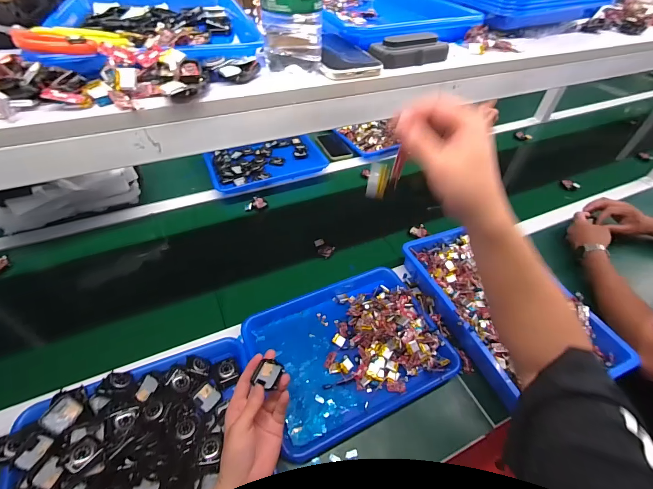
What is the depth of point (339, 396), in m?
0.541
